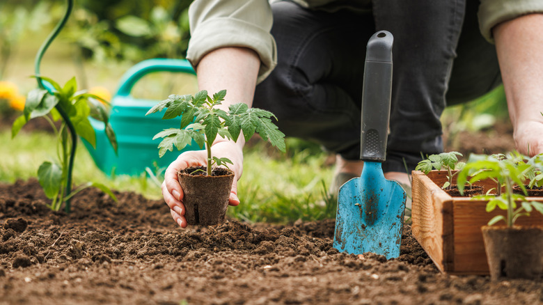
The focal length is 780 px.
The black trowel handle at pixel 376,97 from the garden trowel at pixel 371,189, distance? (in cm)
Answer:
around 12.0cm
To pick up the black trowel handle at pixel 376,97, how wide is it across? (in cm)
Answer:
around 3.2cm
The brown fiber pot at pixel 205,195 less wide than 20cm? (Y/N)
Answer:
Y
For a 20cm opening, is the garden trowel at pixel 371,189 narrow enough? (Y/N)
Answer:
Y
